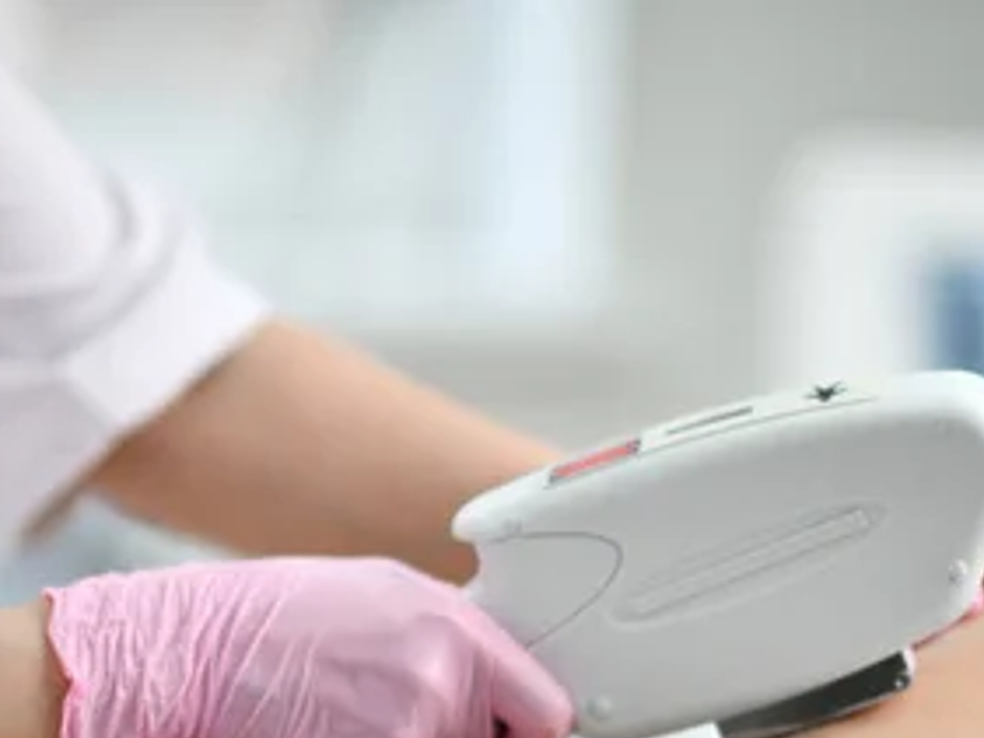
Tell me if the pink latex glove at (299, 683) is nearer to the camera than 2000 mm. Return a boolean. True
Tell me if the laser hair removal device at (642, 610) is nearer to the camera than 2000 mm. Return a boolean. True
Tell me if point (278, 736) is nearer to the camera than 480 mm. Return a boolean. False
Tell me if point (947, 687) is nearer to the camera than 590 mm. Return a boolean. False
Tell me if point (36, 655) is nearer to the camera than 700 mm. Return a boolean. False
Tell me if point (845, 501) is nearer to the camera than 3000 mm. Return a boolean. True
